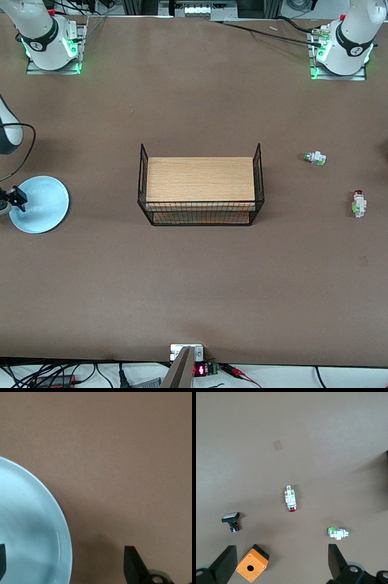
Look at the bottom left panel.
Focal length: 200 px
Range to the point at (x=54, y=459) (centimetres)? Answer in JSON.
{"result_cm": 19.6}
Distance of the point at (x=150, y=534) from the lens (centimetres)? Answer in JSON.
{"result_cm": 21.1}
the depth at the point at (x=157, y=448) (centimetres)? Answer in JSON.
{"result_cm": 21.2}
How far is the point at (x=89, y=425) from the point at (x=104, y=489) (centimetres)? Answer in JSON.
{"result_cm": 6.6}
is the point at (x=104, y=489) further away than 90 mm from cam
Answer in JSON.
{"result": true}
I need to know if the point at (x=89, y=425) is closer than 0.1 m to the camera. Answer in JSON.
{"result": false}
